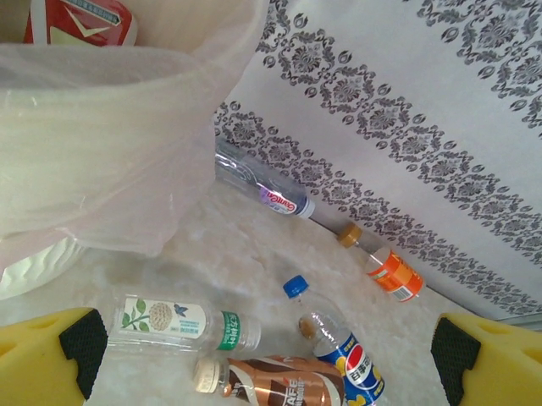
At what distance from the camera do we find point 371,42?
33.3 centimetres

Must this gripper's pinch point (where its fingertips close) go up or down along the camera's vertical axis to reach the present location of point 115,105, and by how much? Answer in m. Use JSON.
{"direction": "up", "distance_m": 0.062}

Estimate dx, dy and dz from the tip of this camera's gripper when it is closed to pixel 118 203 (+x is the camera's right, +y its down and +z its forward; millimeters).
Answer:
(-59, -35, 38)

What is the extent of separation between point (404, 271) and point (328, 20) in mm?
394

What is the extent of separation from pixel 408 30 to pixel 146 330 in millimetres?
370

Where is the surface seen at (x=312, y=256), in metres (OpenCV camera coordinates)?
(0.075, 0.080, 0.524)

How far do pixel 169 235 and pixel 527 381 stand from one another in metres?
0.14

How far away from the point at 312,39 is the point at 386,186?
24.5 cm

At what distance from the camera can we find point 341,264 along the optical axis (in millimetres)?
553

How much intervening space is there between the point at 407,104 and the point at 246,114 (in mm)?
195

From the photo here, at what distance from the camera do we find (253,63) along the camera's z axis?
37.3 centimetres

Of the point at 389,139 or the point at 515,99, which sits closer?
the point at 515,99

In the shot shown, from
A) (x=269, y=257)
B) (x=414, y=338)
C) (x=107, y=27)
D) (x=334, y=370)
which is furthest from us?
(x=414, y=338)

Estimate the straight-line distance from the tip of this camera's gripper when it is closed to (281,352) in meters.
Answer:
0.36

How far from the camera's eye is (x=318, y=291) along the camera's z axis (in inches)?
19.62

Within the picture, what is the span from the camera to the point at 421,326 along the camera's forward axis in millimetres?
600

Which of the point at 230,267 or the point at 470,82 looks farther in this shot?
the point at 230,267

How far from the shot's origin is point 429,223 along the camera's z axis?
54.2 centimetres

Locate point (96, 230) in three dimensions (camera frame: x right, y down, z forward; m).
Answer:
(-0.070, 0.010, 0.137)

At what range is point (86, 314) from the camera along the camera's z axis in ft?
0.28

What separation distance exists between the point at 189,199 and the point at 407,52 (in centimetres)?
28.9

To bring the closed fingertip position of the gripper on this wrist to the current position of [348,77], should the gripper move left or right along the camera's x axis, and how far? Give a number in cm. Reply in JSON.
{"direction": "right", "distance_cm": 9.1}

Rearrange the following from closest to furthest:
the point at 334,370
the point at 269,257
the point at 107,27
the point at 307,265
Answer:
the point at 107,27
the point at 334,370
the point at 269,257
the point at 307,265

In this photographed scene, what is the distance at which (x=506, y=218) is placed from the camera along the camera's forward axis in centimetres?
50.0

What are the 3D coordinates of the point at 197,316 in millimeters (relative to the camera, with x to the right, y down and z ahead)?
(-66, 108, 323)

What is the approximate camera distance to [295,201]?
487mm

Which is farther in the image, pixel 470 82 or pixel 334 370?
pixel 334 370
